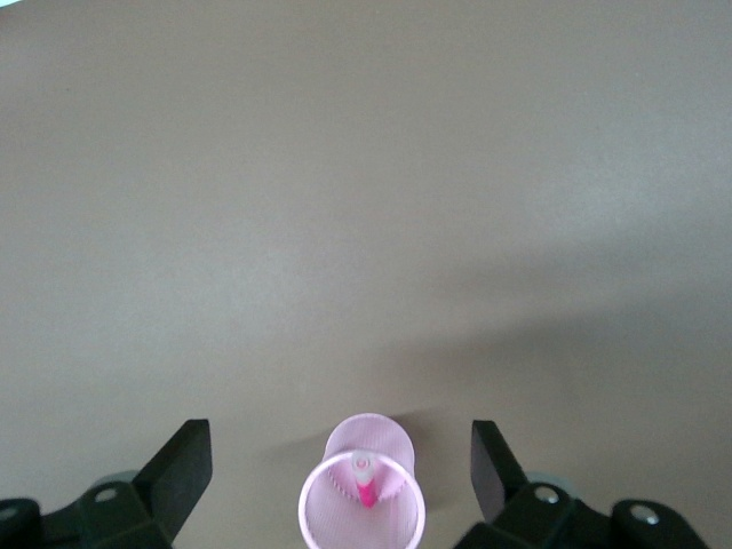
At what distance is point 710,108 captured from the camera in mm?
386

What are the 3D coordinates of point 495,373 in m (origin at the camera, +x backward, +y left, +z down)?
(-0.399, -0.114, 0.085)

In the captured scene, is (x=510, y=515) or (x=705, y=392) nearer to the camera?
(x=510, y=515)

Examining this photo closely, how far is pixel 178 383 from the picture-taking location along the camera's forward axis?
41.8 cm

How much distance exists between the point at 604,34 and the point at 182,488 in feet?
1.526

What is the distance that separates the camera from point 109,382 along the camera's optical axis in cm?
42.2

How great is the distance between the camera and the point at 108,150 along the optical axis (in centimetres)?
41.9

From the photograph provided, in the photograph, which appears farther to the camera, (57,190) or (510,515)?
(57,190)

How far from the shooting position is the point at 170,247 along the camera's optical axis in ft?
1.367

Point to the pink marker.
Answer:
[364, 490]

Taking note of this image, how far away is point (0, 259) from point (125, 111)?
7.41 inches

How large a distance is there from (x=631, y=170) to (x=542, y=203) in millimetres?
83

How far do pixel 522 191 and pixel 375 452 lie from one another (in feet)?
0.836

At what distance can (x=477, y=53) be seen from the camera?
398 mm

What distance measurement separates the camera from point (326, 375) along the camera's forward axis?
16.11 inches

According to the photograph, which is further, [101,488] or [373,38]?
[373,38]

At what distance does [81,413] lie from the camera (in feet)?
1.390

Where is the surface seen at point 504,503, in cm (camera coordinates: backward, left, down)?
(-11.4, -3.5, 5.8)
